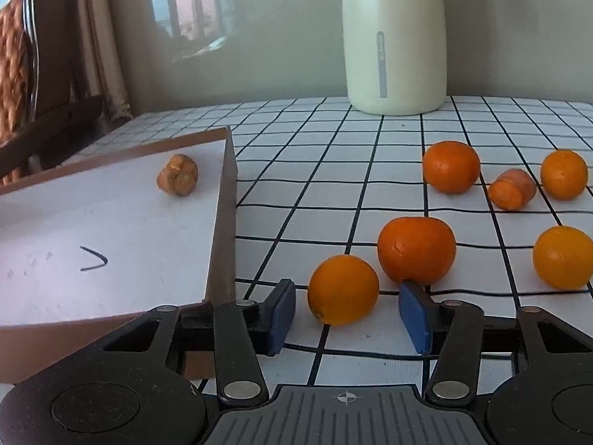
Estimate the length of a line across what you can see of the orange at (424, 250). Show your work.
True size ≈ 3.9 cm
Edge pixels: (377, 246), (455, 253)
Size in pixels = √((455 − 377)² + (253 − 246)²) = 78 px
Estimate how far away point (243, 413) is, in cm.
5.3
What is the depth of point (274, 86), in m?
0.571
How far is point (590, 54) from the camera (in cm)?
43.9
